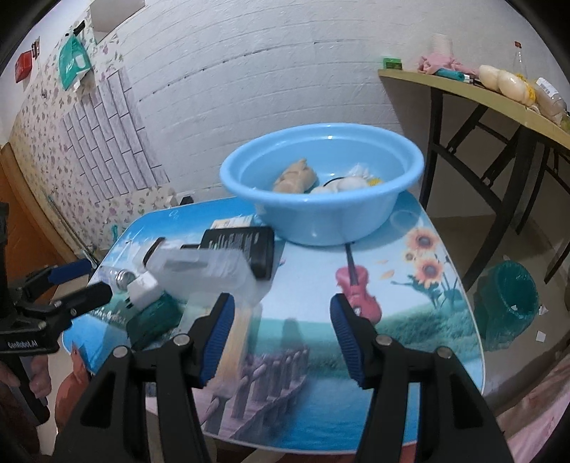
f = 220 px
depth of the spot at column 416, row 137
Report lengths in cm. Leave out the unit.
64.0
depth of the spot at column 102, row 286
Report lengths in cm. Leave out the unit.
12.1
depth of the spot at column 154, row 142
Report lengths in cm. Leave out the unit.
72.9
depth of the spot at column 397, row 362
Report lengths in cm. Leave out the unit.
6.1
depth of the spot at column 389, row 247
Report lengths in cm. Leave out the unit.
23.7
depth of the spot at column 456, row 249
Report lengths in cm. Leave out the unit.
79.9
